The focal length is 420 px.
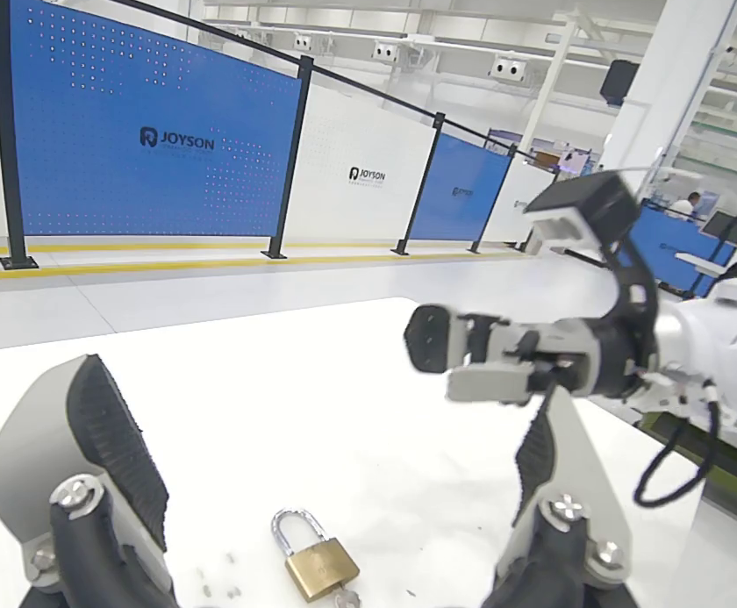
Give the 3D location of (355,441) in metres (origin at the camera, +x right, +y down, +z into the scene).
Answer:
(-0.013, 0.148, 0.439)

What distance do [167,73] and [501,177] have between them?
339.2 cm

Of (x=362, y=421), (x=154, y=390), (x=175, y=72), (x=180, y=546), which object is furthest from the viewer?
(x=175, y=72)

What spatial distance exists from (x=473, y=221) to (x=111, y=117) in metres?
3.450

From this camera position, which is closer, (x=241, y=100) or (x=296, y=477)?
(x=296, y=477)

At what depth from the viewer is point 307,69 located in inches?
99.73

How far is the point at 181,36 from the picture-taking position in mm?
2017

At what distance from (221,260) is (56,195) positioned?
84.3 centimetres

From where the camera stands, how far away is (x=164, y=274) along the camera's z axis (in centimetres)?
206.6

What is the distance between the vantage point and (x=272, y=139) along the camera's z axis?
2.525 m

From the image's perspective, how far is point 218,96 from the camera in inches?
86.70

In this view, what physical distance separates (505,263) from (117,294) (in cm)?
368.7

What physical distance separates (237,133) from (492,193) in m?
2.963

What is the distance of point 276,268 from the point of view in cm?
257.7

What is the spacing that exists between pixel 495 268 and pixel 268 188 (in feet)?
8.060

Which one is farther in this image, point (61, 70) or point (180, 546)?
point (61, 70)

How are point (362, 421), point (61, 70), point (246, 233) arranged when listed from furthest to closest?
point (246, 233) → point (61, 70) → point (362, 421)

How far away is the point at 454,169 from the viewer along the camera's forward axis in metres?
3.945

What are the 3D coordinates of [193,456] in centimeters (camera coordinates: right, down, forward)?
(-15.8, 13.6, 35.5)

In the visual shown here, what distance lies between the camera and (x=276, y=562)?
287mm

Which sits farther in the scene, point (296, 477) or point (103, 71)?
point (103, 71)

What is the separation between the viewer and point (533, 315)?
10.649 ft

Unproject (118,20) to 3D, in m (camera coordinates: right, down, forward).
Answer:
(-1.013, -1.157, 1.762)
